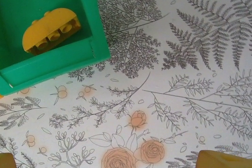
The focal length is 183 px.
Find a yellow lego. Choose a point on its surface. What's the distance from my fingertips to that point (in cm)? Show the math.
Where the fingertips would meet: pixel (106, 161), depth: about 9.3 cm
Yellow lego: pixel (51, 30), depth: about 18.4 cm
Ahead = object depth - fingertip depth = 18.4 - 9.3 = 9.1 cm
Right of the fingertips: about -5.4 cm
Down from the fingertips: about -9.7 cm
Total distance = sqrt(ahead^2 + right^2 + down^2) = sqrt(9.1^2 + (-5.4)^2 + (-9.7)^2) = 14.4 cm
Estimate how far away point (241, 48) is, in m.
0.20
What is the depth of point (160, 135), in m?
0.20
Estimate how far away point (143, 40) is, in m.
0.21
